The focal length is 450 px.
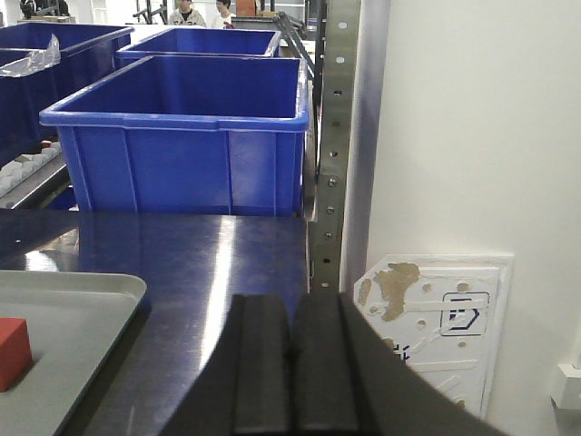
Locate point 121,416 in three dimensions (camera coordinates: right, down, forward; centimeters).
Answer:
(-11.3, 14.3, 30.1)

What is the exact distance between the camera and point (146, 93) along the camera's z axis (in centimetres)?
92.5

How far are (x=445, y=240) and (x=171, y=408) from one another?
67.5cm

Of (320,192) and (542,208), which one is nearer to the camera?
(320,192)

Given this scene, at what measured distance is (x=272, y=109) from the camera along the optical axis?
3.326ft

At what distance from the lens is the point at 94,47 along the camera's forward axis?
114.7 cm

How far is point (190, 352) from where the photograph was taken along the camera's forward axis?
0.360 metres

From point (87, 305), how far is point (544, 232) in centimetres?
81.0

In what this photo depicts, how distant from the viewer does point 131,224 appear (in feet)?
1.941

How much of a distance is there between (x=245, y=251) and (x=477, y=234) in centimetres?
53.2

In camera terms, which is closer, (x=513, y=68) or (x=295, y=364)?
(x=295, y=364)

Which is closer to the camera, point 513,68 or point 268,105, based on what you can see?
point 513,68

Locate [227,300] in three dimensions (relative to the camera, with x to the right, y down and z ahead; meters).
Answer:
(-0.060, 0.093, 0.429)

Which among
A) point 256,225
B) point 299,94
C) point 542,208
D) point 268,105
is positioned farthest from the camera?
point 268,105

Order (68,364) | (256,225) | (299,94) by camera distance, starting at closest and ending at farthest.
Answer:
(68,364)
(256,225)
(299,94)

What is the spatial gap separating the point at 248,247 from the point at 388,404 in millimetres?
467

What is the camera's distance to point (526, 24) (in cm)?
74.1

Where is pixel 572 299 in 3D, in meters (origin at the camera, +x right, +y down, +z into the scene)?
(0.568, 0.194, 0.907)

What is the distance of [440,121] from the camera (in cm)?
79.6

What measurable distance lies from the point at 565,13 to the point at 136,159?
2.344 ft

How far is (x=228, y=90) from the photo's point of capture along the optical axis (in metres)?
1.005

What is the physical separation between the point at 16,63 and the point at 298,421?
37.25 inches

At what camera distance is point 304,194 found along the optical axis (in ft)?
2.320
